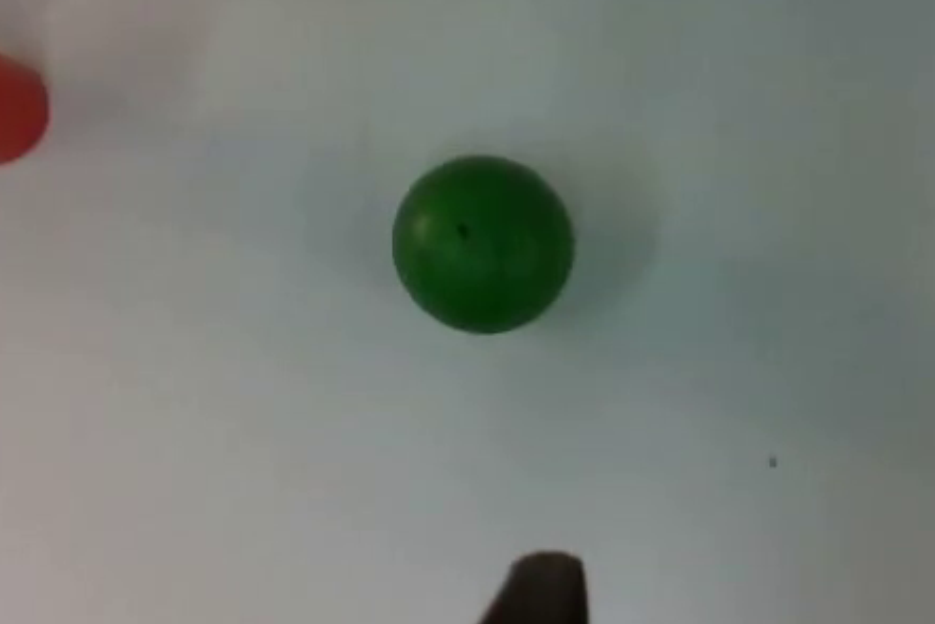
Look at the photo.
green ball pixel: (482, 245)
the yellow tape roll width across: Not in the image
